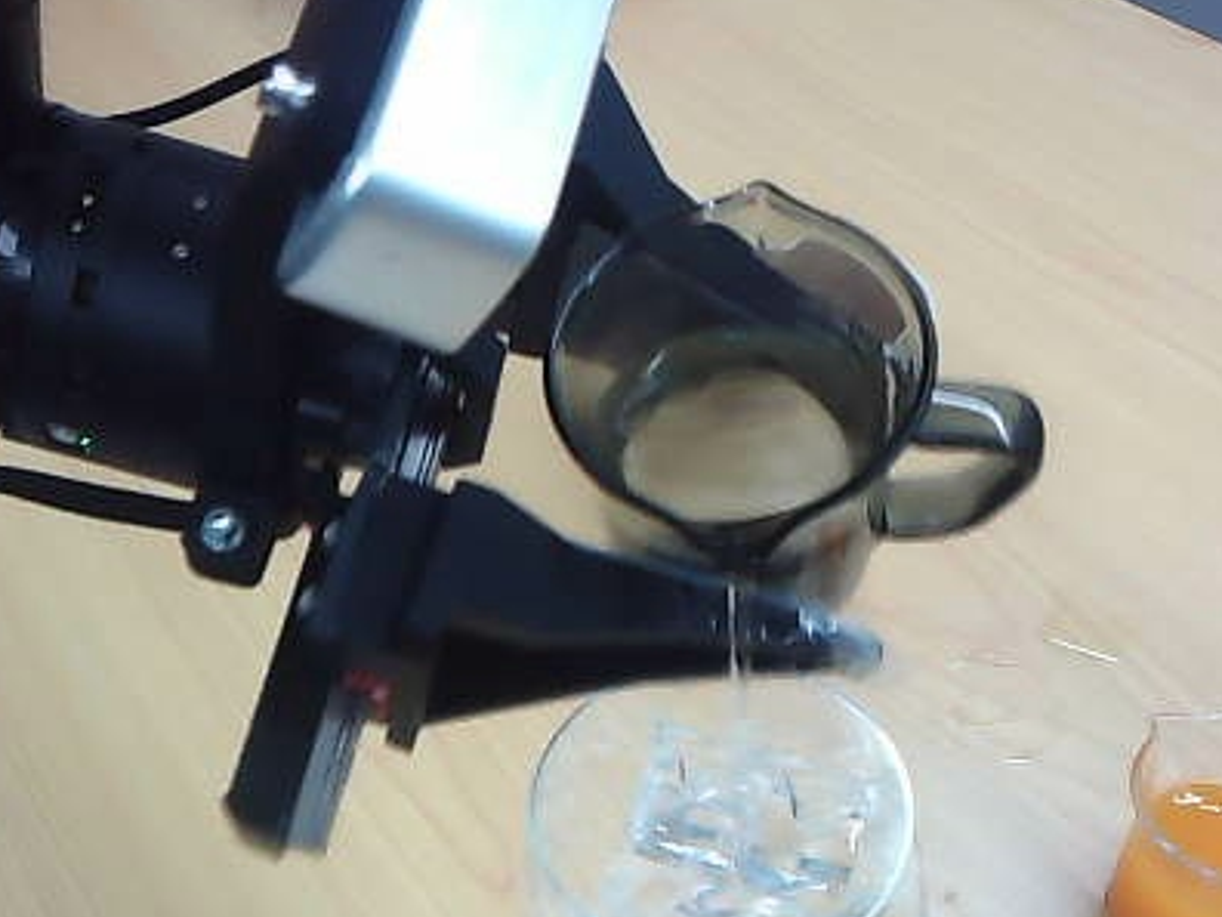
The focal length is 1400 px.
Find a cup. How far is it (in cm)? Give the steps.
Location: (742, 359)
Opposite edges: (616, 249), (885, 538)
Apparent size = √((885 − 616)² + (538 − 249)²) = 395 px
Real size ≈ 6.4 cm
Distance from the camera = focal length × real size / apparent size = 1400 × 6.4 / 395 = 22.7 cm
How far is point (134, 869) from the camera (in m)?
0.48
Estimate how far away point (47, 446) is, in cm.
23.4
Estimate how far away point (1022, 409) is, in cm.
22.4
